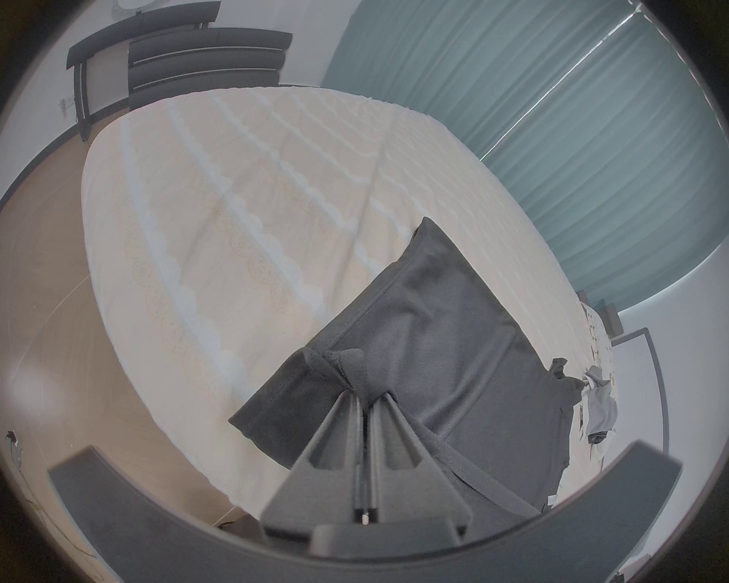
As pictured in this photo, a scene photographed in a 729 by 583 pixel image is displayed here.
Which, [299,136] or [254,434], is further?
[299,136]

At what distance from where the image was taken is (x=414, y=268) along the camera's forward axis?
0.664 ft

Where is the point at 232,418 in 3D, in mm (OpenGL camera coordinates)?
(-79, -77, -94)

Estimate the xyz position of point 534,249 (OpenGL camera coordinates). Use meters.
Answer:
(0.661, 0.165, -0.607)

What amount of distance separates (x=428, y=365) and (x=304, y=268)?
5.39 inches

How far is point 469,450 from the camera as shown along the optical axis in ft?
0.476

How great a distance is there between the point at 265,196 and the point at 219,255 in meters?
0.077

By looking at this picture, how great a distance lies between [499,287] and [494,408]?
21.0 centimetres

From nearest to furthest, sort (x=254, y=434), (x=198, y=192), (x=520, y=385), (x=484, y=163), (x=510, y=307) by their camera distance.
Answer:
(x=254, y=434) < (x=198, y=192) < (x=520, y=385) < (x=510, y=307) < (x=484, y=163)

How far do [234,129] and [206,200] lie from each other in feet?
0.482

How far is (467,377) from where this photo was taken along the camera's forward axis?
182 mm

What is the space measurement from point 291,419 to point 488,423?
0.202m

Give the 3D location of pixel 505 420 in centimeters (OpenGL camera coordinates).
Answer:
(17.3, -15.6, -18.1)

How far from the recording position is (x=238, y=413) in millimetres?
95

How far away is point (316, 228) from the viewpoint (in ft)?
0.592

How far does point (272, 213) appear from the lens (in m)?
0.165

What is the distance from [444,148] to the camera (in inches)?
23.12

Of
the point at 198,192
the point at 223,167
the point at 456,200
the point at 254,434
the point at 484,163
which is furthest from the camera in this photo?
the point at 484,163

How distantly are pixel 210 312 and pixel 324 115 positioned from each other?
0.404 meters

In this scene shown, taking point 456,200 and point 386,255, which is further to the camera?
point 456,200

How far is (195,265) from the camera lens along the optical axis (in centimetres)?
11.9

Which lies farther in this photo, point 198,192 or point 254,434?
point 198,192

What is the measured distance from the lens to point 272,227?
160mm
